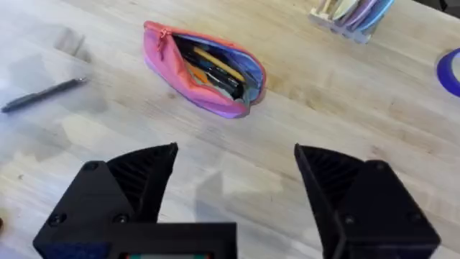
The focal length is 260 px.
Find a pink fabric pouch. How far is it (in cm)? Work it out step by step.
Pixel: (165, 60)
Edge pixels: (144, 42), (262, 94)
Size in the image = √((262 − 144)² + (94 − 42)²) = 129 px
Real size ≈ 21.8 cm
Distance from the camera = focal length × real size ÷ size in the image = 260 × 21.8 ÷ 129 = 43.9 cm
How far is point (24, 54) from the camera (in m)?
0.479
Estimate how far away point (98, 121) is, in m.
0.459
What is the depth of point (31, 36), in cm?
48.7
